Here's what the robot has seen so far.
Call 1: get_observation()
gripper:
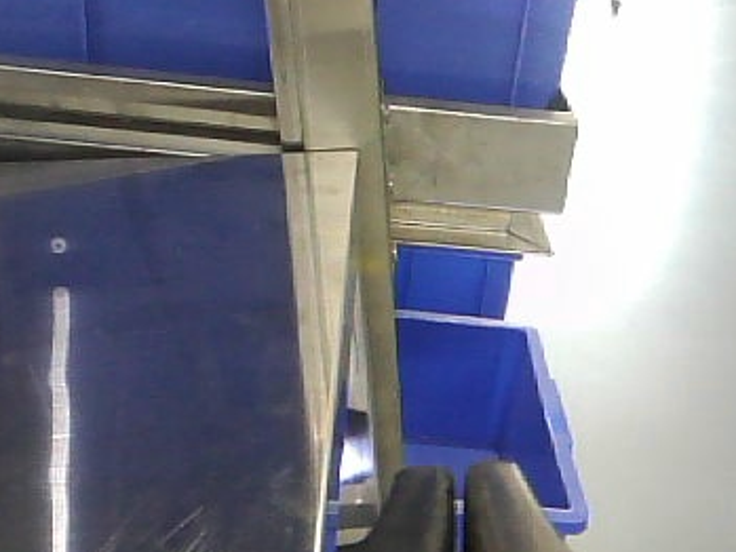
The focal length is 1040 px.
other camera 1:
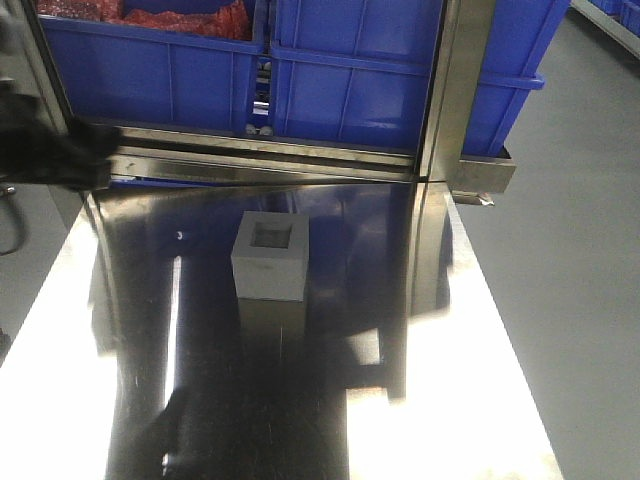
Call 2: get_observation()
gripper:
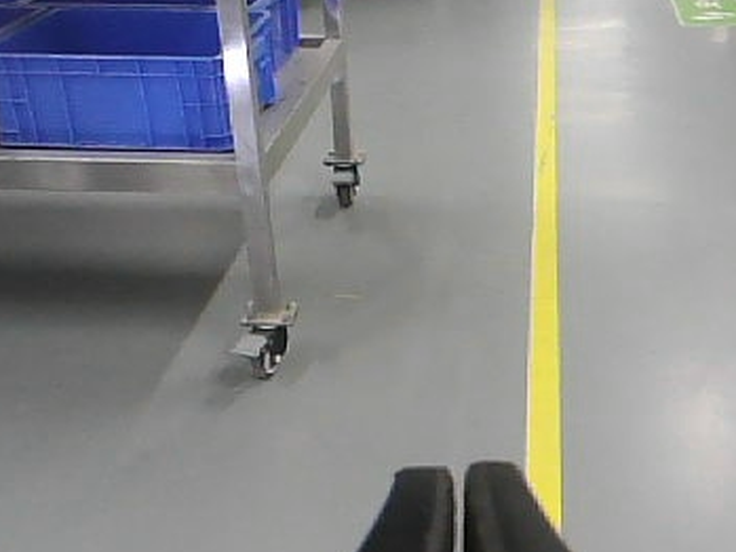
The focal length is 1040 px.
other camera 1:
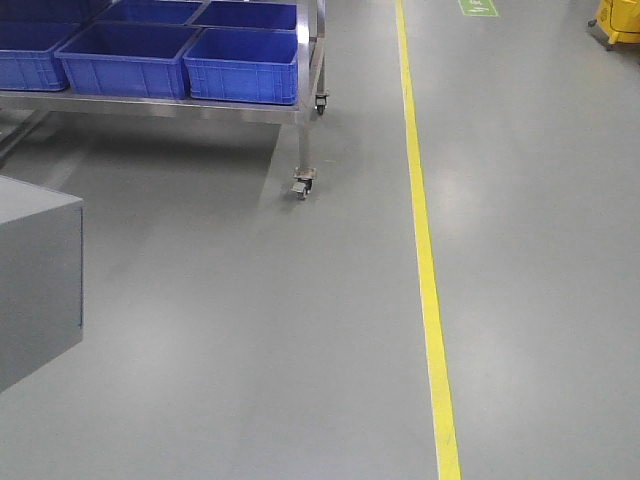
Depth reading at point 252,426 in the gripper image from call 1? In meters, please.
0.40 meters
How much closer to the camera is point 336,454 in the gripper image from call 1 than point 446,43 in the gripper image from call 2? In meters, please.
3.24 meters
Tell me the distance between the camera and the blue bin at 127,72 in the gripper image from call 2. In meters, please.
1.74 meters
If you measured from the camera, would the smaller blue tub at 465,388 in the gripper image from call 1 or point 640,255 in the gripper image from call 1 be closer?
the smaller blue tub at 465,388 in the gripper image from call 1
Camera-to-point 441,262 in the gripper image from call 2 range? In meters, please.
2.19 meters
